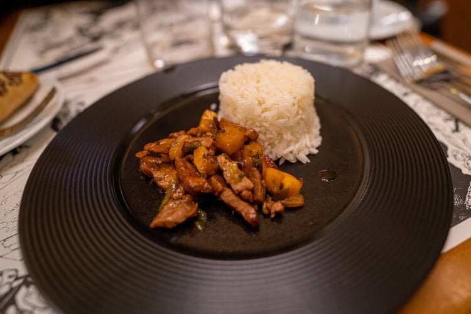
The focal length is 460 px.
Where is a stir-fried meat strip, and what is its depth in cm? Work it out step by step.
Pixel: (233, 200)
Endpoints: (210, 178), (257, 223)
Apparent size = sqrt((257 - 210)**2 + (223 - 178)**2) = 65 px
True size ~ 4.1 cm
Depth = focal length * true size / apparent size = 460 * 4.1 / 65 = 29.0 cm
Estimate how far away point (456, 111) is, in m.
0.36
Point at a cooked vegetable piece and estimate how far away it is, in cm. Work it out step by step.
Pixel: (245, 129)
Endpoints: (219, 120), (257, 136)
Apparent size = sqrt((257 - 219)**2 + (136 - 120)**2) = 41 px
True size ~ 2.8 cm
Depth = focal length * true size / apparent size = 460 * 2.8 / 41 = 31.4 cm
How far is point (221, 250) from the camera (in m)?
0.26
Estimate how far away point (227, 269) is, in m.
0.24
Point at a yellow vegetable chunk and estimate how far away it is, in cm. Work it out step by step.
Pixel: (281, 183)
Endpoints: (265, 176), (299, 192)
Apparent size = sqrt((299 - 265)**2 + (192 - 176)**2) = 38 px
True size ~ 2.4 cm
Depth = focal length * true size / apparent size = 460 * 2.4 / 38 = 29.1 cm
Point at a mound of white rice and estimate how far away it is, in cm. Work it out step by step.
Pixel: (274, 107)
Endpoints: (233, 68), (316, 150)
Apparent size = sqrt((316 - 233)**2 + (150 - 68)**2) = 117 px
True size ~ 8.5 cm
Depth = focal length * true size / apparent size = 460 * 8.5 / 117 = 33.4 cm
